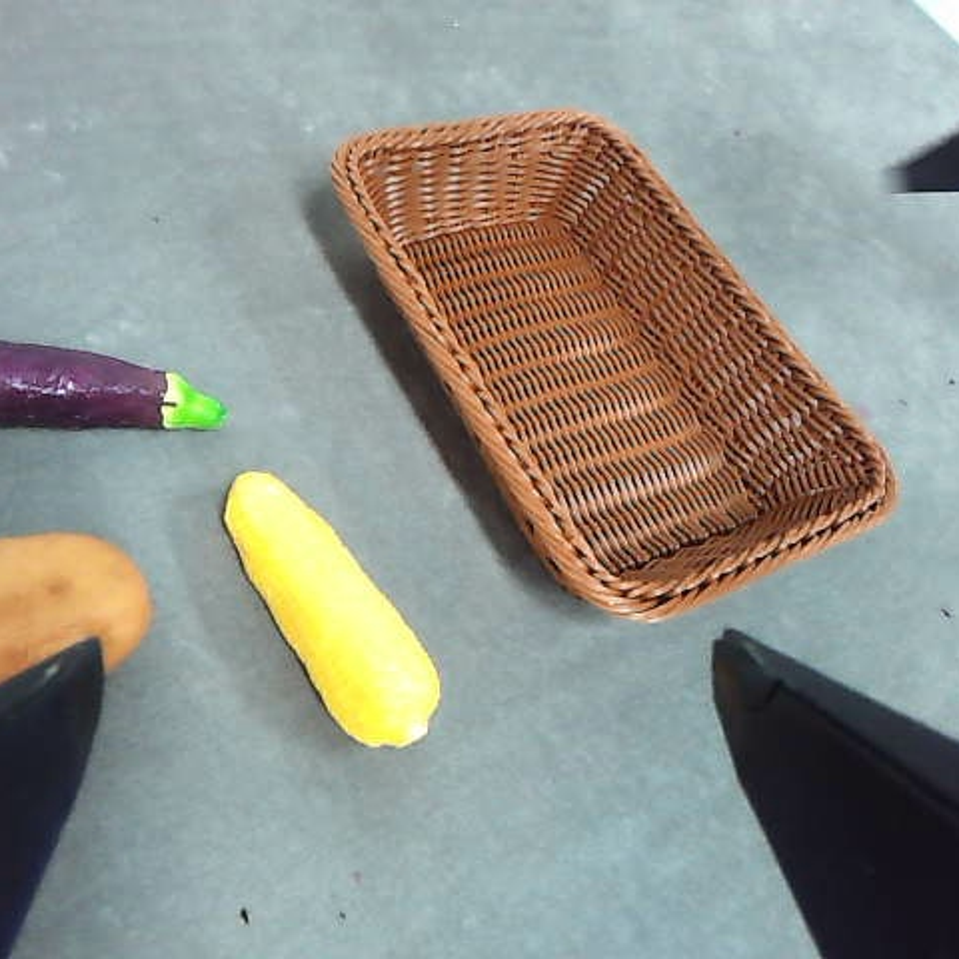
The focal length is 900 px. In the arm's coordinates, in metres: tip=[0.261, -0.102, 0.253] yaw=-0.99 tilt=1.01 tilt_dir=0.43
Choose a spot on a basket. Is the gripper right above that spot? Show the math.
Basket: pixel (672, 454)
Spot straight below the gripper: (256, 952)
Gap right in the picture ≈ 0.196 m
Gap up in the picture ≈ 0.244 m
Picture right, in the arm's axes = (cos(yaw), sin(yaw)) = (cos(-0.99), sin(-0.99)) = (0.549, -0.836)
Picture up, in the arm's axes = (-sin(yaw), cos(yaw)) = (0.836, 0.549)
Move = gap right · picture right + gap up · picture up = 0.196 · (0.549, -0.836) + 0.244 · (0.836, 0.549) = (0.312, -0.030) m
New position = tip + move = (0.261, -0.102) + (0.312, -0.030) = (0.573, -0.132) m
Distance to move = √(0.312² + (-0.030)²) = 0.313 m
Lined up (within 0.02 m)? 0.313 ≥ 0.02, so no
